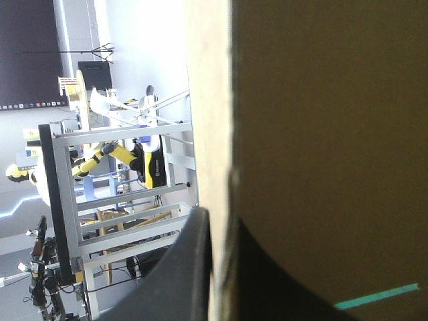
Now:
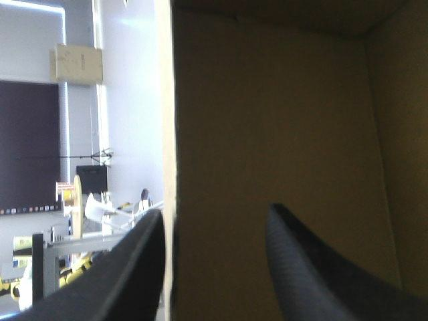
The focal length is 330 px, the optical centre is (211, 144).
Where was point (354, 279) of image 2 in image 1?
on the gripper
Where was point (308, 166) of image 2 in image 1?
out of view
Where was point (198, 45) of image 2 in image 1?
out of view
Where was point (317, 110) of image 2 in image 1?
out of view
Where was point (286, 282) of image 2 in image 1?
on the gripper
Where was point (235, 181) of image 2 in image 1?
out of view
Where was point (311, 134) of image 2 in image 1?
out of view
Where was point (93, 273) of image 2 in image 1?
on the gripper
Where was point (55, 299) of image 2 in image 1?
on the gripper
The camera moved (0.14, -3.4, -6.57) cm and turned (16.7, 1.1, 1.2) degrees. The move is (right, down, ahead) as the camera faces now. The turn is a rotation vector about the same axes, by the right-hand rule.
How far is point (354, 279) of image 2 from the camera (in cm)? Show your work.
Match in image 1: it moves with the camera, so can't triangulate
Estimated depth: about 7.1 cm
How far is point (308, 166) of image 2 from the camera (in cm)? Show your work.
Match in image 1: out of view, so can't triangulate
Estimated depth: about 17.0 cm
